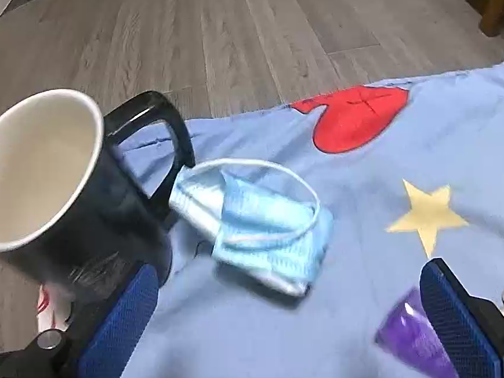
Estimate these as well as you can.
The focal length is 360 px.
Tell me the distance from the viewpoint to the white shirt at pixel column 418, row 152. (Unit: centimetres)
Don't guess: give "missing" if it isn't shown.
missing

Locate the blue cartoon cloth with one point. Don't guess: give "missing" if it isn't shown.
column 496, row 152

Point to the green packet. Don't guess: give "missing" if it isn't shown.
missing

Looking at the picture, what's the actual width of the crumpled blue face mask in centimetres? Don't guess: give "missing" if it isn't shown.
8.6 cm, roughly.

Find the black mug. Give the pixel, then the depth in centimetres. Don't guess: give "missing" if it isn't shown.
column 61, row 191, 14.7 cm

